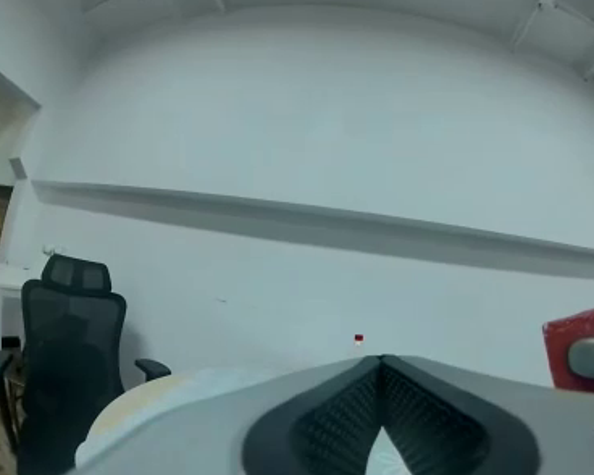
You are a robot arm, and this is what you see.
the point at column 150, row 139 depth (from camera) ... 1.44 meters
depth at the point at column 260, row 280 ... 1.26 meters
depth of the point at column 454, row 60 ... 1.14 meters
